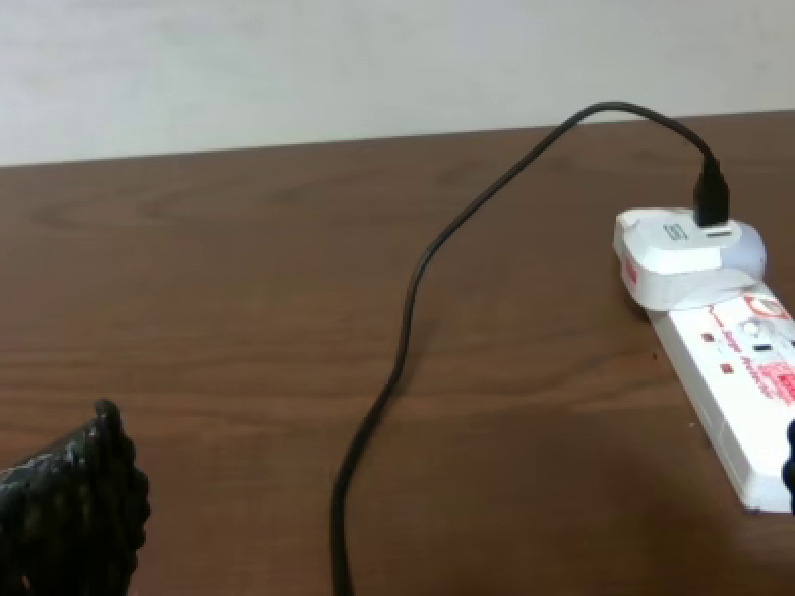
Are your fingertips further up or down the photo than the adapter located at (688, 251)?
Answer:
Down.
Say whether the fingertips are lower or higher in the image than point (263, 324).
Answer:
Lower.
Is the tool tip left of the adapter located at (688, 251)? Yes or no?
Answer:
Yes
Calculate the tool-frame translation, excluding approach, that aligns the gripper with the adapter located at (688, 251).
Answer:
11.9 cm to the right; 7.6 cm down.
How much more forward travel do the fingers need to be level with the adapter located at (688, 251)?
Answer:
22.3 cm.
